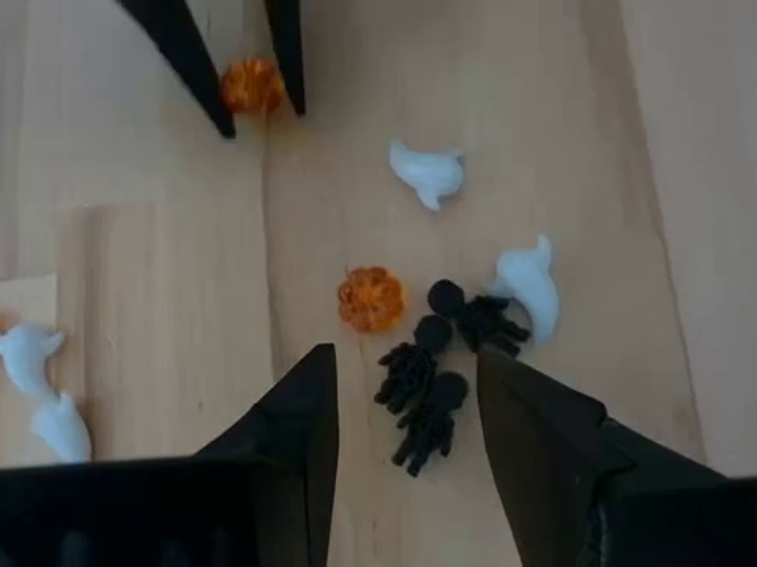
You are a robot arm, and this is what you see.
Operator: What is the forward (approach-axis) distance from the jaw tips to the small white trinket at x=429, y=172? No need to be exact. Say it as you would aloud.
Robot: Seventy-eight millimetres.
